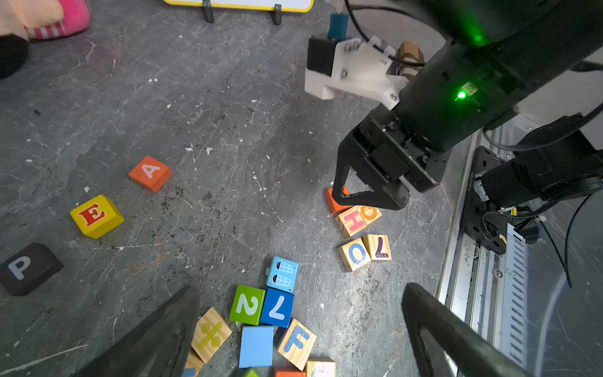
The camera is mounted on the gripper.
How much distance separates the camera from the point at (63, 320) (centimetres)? ~18.6 centimetres.
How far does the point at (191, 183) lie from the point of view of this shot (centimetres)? ~26.5 centimetres.
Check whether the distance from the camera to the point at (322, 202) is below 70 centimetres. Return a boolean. True
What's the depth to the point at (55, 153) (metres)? ~0.243 metres.
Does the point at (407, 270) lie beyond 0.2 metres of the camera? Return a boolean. True
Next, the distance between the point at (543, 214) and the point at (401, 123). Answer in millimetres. ~446 millimetres.
